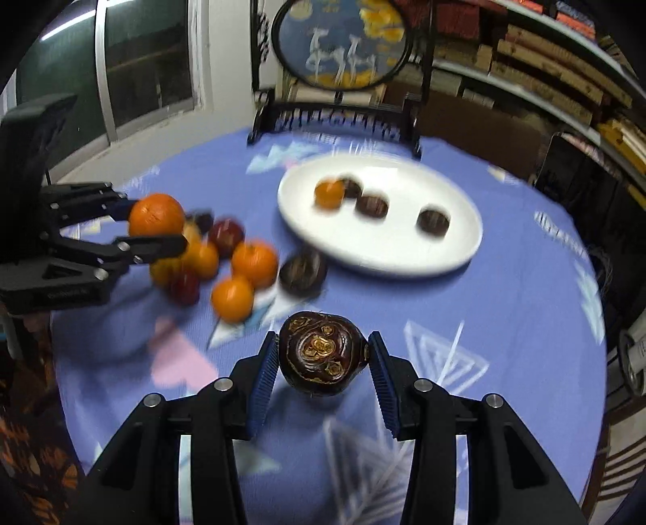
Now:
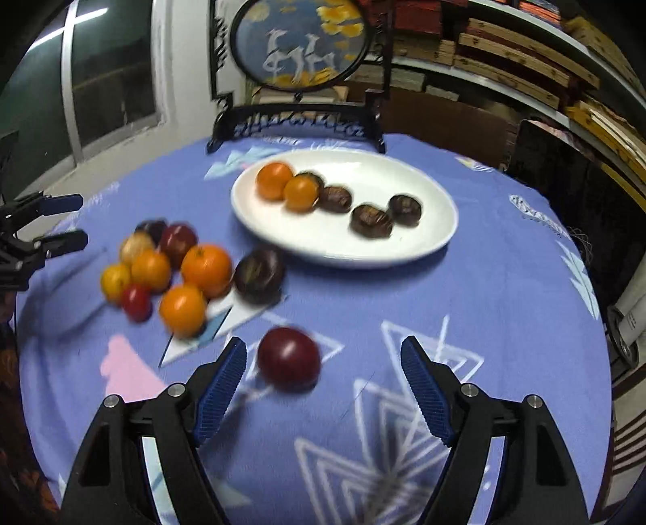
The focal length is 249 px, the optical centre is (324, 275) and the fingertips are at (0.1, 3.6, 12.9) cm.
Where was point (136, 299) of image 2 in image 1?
[186, 285]
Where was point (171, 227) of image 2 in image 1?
[220, 221]
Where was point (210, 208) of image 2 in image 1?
[252, 202]
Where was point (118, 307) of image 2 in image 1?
[166, 289]
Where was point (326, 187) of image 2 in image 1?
[364, 195]
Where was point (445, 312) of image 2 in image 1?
[461, 319]
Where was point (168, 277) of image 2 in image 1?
[216, 266]
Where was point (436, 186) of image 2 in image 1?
[465, 200]
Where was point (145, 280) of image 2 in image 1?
[194, 267]
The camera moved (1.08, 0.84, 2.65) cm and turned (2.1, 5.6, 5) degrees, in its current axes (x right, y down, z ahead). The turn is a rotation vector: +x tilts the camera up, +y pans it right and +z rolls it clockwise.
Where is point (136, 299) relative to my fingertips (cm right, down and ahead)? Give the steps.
Same point in image 1: (186, 285)
Lens distortion: too large to triangulate
Estimated depth ≈ 15.5 cm
Right of the camera ≈ -14.9 cm
Down from the camera ≈ 1.9 cm
From the fingertips = (right, down, depth) - fingertips = (-14.9, 1.9, 15.5) - (0.1, 3.6, 12.9) = (-15.0, -1.7, 2.6) cm
Between the fingers? no
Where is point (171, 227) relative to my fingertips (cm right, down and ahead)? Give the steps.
Same point in image 1: (220, 221)
Lens distortion: too large to triangulate
Estimated depth ≈ 19.7 cm
Right of the camera ≈ -14.3 cm
Down from the camera ≈ -4.4 cm
From the fingertips = (right, down, depth) - fingertips = (-14.3, -4.4, 19.7) - (0.1, 3.6, 12.9) = (-14.4, -8.0, 6.8) cm
Between the fingers? no
